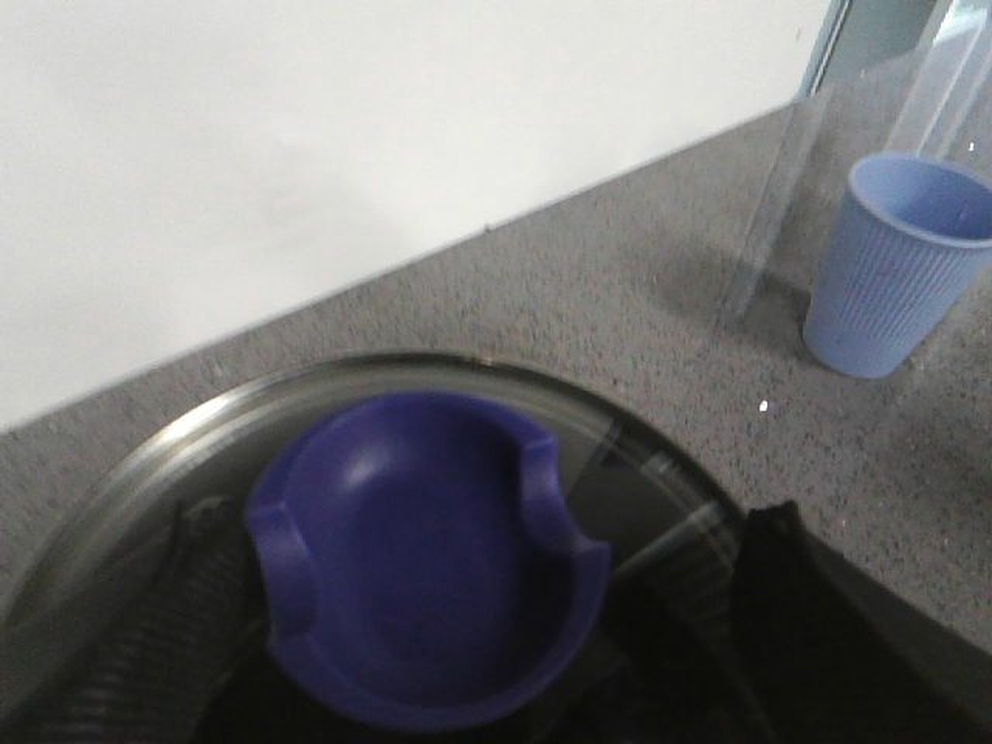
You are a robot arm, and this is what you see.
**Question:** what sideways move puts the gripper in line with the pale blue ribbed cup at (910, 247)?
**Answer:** Should be 0.203 m right.

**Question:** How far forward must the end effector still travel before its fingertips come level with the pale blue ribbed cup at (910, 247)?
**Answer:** 0.263 m ahead.

